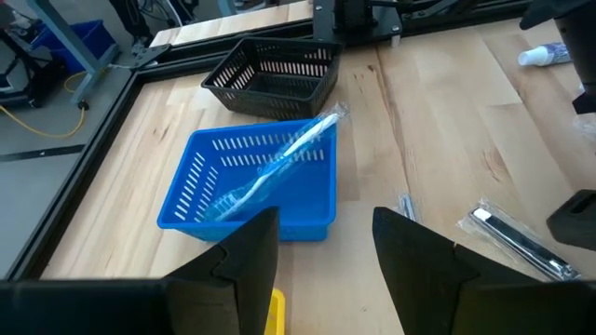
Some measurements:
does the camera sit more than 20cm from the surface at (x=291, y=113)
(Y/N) Y
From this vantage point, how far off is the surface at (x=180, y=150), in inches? 15.5in.
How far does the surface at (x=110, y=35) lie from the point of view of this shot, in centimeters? The surface at (x=110, y=35) sits about 279.6cm away.
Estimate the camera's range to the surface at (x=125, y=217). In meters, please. Close to 0.344m.
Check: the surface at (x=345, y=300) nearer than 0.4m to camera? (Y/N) Y
